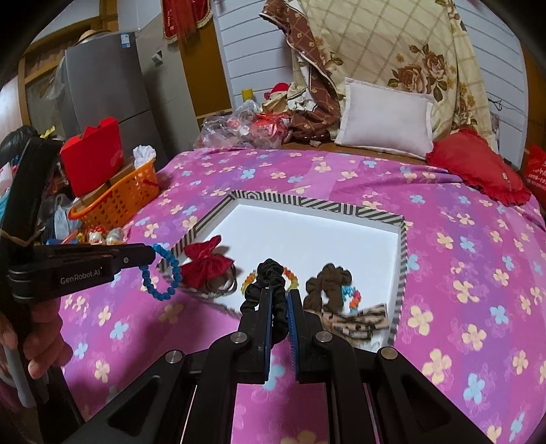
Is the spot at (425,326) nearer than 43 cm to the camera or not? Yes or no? Yes
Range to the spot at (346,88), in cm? 73.7 cm
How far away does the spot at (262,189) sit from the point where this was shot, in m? 0.488 m
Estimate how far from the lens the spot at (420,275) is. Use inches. 9.6 in
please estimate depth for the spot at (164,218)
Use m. 0.467 m
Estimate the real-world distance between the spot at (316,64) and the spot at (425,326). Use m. 0.937 m
